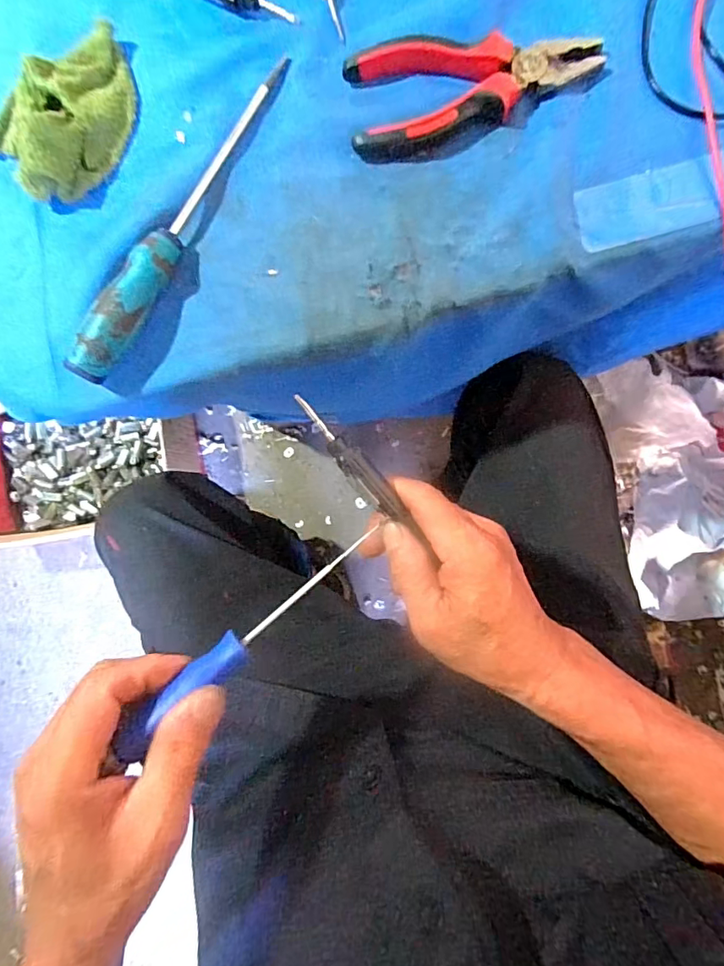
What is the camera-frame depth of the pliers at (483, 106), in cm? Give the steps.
Opposite edges: (345, 81), (604, 45)
Actual span parallel to the image plane: about 16.6 cm
Apparent span = sqrt((604 - 345)^2 + (81 - 45)^2) = 261 px
Focal length: about 510 px
Depth = focal length * actual span / apparent span = 510 * 16.6 / 261 = 32.4 cm
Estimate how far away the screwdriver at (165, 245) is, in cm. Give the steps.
Opposite edges: (285, 59), (83, 380)
Actual span parallel to the image plane: about 24.2 cm
Apparent span = sqrt((285 - 83)^2 + (380 - 59)^2) = 379 px
Depth = focal length * actual span / apparent span = 510 * 24.2 / 379 = 32.6 cm
